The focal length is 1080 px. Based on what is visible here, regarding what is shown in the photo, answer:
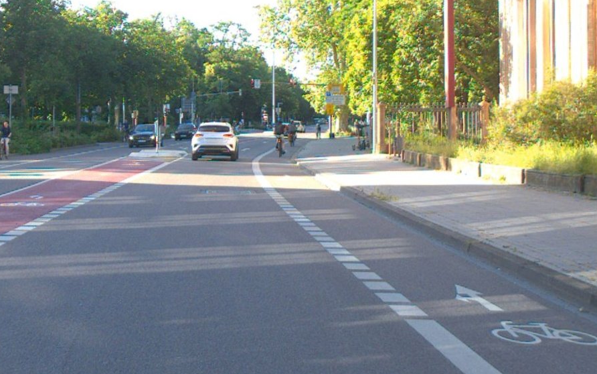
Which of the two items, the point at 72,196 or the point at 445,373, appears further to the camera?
the point at 72,196

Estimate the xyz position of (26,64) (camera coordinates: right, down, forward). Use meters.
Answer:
(-15.12, -6.44, 58.75)

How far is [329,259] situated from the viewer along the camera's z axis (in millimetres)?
12655

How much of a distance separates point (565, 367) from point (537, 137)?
19.5m

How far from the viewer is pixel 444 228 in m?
15.5

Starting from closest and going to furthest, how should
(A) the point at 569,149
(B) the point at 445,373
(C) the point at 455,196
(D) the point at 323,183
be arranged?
(B) the point at 445,373, (C) the point at 455,196, (A) the point at 569,149, (D) the point at 323,183

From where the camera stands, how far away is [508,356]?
25.1 feet

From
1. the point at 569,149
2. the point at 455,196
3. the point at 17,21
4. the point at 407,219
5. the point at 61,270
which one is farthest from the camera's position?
the point at 17,21

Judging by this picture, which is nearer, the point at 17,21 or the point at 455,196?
the point at 455,196

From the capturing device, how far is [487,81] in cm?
4739

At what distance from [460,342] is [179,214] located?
35.2 ft

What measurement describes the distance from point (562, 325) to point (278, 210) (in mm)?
10713

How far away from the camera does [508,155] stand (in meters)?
25.8

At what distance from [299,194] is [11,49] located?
38.2 metres

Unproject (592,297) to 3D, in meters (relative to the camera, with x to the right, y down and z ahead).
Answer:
(2.56, 0.91, 9.92)

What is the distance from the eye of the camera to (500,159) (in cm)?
2630

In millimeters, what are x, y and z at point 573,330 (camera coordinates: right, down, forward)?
(2124, 1050, 8775)

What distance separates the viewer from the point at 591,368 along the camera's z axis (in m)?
7.38

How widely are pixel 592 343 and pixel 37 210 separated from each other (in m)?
12.1

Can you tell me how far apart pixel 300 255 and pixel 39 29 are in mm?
51711

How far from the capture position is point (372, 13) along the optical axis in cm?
4861

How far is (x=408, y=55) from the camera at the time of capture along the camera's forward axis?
4760cm

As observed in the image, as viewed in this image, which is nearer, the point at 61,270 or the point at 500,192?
the point at 61,270
